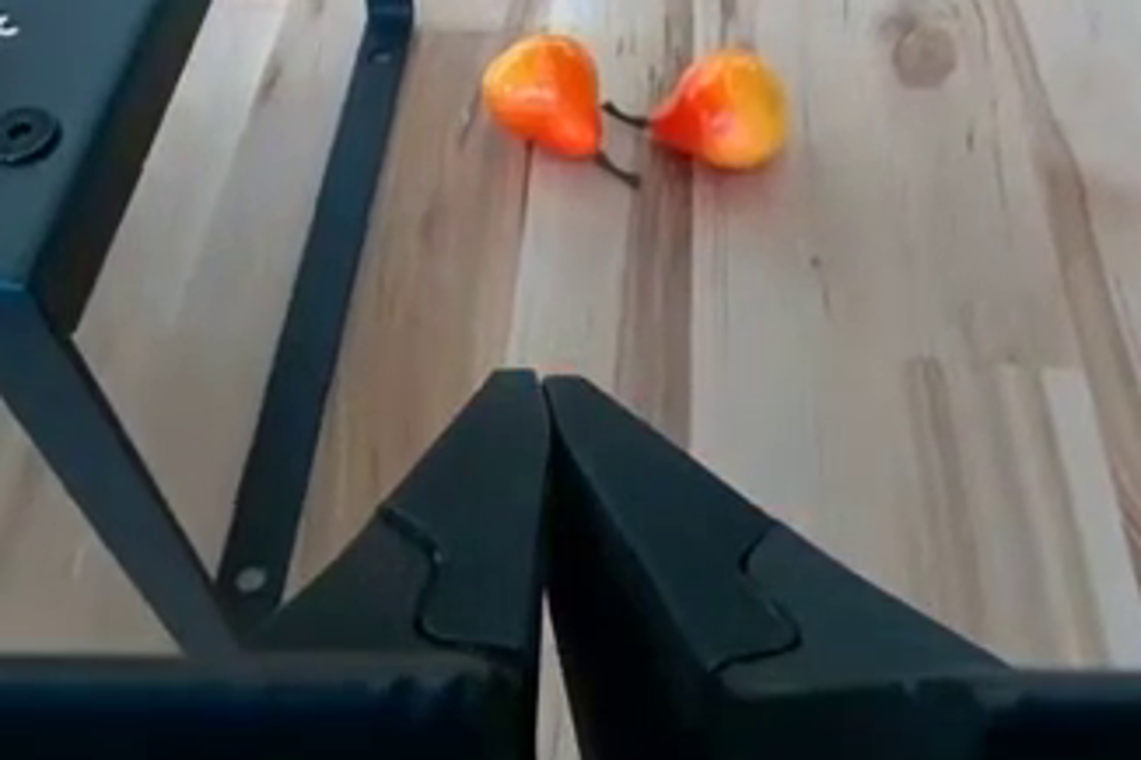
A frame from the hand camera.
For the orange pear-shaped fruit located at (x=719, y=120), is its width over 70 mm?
no
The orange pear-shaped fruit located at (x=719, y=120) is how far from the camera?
293 mm
